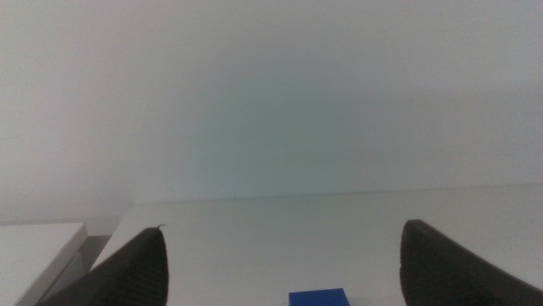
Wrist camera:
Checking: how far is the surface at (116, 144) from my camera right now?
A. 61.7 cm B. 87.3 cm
A. 61.7 cm
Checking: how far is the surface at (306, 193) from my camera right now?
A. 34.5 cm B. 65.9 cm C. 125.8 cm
B. 65.9 cm
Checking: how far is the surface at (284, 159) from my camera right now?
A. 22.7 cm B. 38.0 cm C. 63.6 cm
C. 63.6 cm
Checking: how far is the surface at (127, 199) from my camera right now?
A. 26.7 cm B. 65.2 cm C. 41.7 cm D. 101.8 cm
B. 65.2 cm
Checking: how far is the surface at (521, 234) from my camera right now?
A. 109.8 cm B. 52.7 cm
B. 52.7 cm
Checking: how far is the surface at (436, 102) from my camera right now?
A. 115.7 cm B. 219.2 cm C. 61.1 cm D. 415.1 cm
C. 61.1 cm
